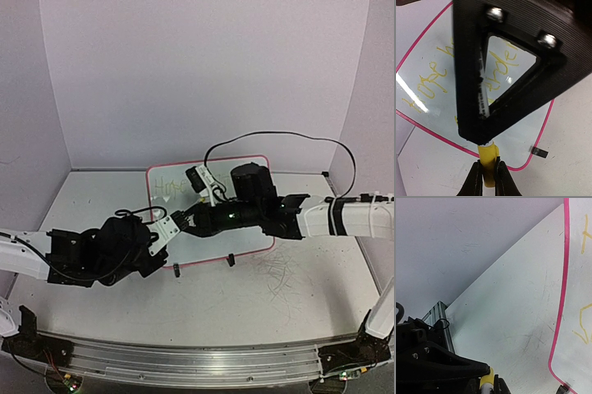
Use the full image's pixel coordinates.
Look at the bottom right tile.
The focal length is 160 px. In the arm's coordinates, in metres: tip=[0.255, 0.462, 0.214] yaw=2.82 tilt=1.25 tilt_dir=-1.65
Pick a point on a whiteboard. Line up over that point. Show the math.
Whiteboard: at (588, 374)
Spot straight below the gripper: (489, 384)
Gap right in the picture ≈ 0.063 m
Gap up in the picture ≈ 0.014 m
Picture right, in the arm's axes = (cos(yaw), sin(yaw)) = (cos(2.82), sin(2.82)) = (-0.949, 0.316)
Picture up, in the arm's axes = (-sin(yaw), cos(yaw)) = (-0.316, -0.949)
Move = gap right × picture right + gap up × picture up = 0.063 × (-0.949, 0.316) + 0.014 × (-0.316, -0.949) = (-0.064, 0.007) m
Goal = tip + move = (0.255, 0.462) + (-0.064, 0.007) = (0.191, 0.469) m
Distance to move = √((-0.064)² + 0.007²) = 0.064 m
Lined up already (within 0.02 m)? 0.064 ≥ 0.02, so no
